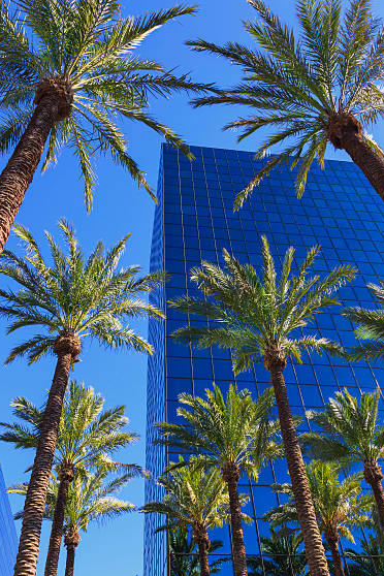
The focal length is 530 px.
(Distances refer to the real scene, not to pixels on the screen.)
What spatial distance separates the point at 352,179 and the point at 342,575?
4260cm

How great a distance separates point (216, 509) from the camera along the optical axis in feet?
69.6

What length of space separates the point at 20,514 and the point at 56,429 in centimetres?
1234

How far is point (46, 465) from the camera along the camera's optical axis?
39.0ft

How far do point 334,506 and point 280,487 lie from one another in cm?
368

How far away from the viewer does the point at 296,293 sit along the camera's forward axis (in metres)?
16.1

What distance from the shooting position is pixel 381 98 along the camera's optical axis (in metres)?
13.2

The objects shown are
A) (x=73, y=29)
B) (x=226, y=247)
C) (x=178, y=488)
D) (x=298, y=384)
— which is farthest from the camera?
(x=226, y=247)

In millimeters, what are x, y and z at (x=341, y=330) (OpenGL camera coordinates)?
(11036, -3172, -39084)

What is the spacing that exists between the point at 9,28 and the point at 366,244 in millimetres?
42255

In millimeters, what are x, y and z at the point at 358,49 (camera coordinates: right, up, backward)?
(3823, 5481, -12157)

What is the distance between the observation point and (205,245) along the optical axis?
1601 inches

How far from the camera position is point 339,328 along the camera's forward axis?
3915 cm

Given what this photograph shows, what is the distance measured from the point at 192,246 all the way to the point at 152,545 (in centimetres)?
2084

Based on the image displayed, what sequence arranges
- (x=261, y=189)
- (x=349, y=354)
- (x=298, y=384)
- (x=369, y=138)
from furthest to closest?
(x=261, y=189) > (x=298, y=384) > (x=349, y=354) > (x=369, y=138)

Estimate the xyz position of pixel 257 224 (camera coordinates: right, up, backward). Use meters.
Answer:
(5.55, 5.38, -44.73)

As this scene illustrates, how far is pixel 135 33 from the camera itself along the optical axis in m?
10.5

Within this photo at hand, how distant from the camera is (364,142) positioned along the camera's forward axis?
36.6 ft

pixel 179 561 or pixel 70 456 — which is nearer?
pixel 70 456

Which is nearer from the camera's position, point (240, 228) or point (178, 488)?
point (178, 488)

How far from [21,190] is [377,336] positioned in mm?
12290

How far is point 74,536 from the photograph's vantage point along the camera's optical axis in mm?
21603

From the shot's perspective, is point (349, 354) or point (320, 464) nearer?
point (349, 354)
